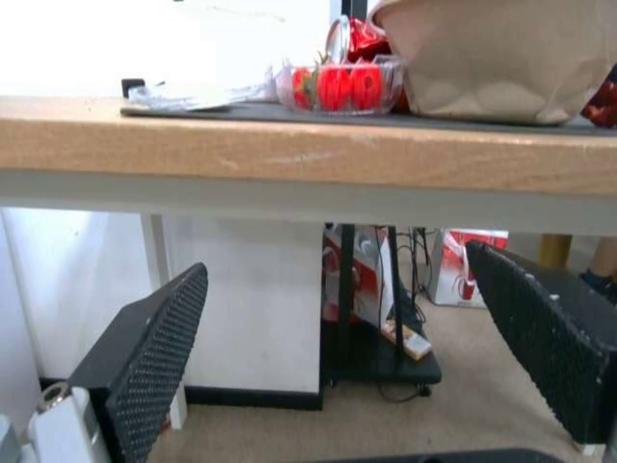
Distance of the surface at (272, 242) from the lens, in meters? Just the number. 0.893
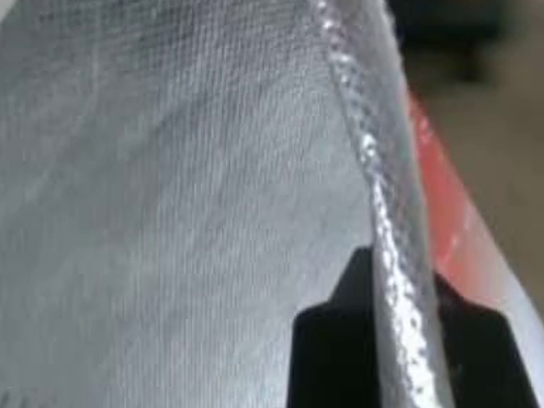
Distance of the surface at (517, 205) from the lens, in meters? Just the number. 0.776
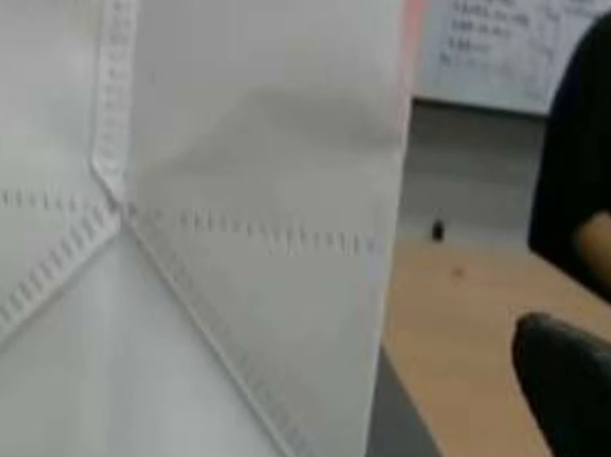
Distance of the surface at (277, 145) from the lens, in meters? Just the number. 0.257
